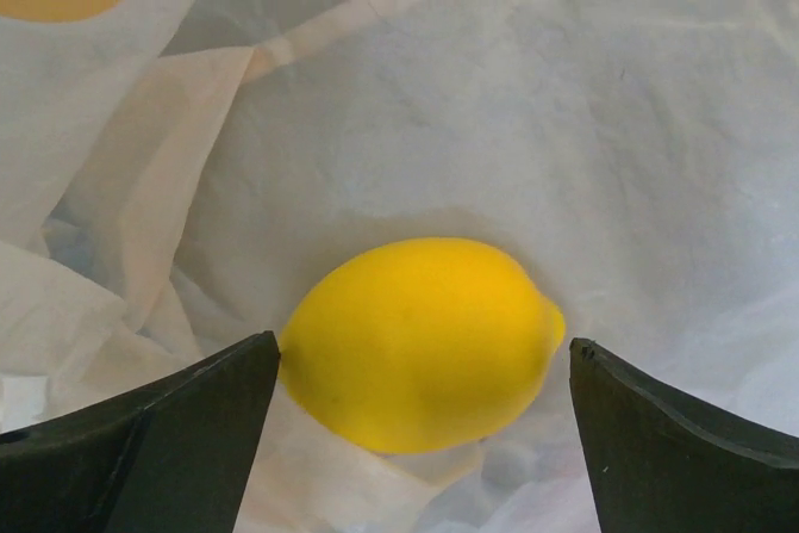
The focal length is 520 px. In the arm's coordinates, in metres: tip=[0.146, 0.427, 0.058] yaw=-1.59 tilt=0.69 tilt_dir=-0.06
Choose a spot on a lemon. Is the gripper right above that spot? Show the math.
Lemon: pixel (413, 371)
Where the gripper would land: (419, 341)
Offset right in the image ≈ -0.002 m
Offset up in the image ≈ -0.009 m
Image right, in the arm's axes = (cos(yaw), sin(yaw)) = (cos(-1.59), sin(-1.59)) = (-0.019, -1.000)
Image up, in the arm's axes = (-sin(yaw), cos(yaw)) = (1.000, -0.019)
Move = offset right · image right + offset up · image up = -0.002 · (-0.019, -1.000) + (-0.009) · (1.000, -0.019) = (-0.009, 0.002) m
New position = tip + move = (0.146, 0.427) + (-0.009, 0.002) = (0.137, 0.429) m
Length of the move = √((-0.009)² + 0.002²) = 0.009 m
Lined up (within 0.02 m)? 0.009 < 0.02, so yes
